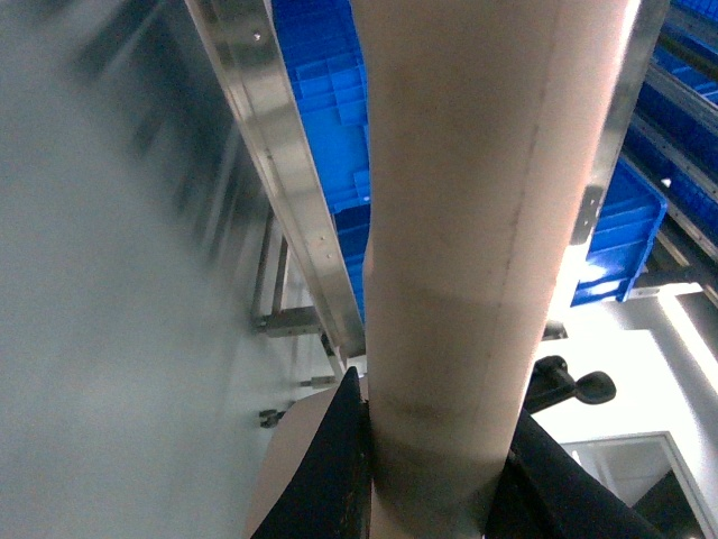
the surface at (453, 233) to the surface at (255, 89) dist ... 67.8 centimeters
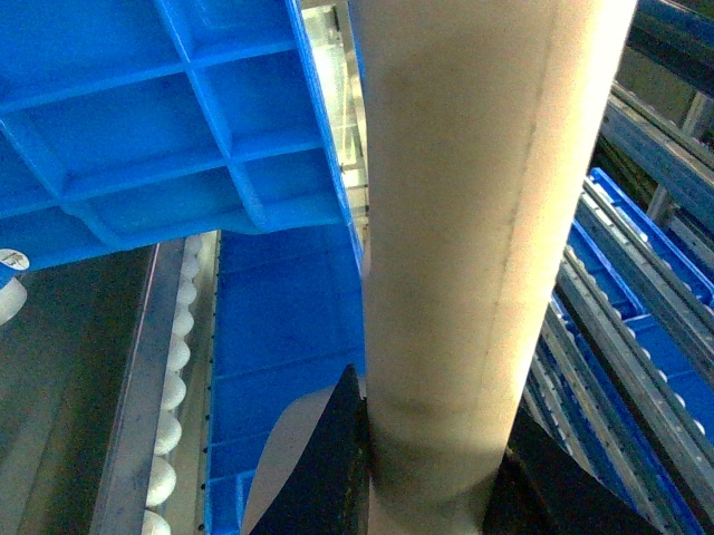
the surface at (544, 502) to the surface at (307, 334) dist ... 38.8 centimeters
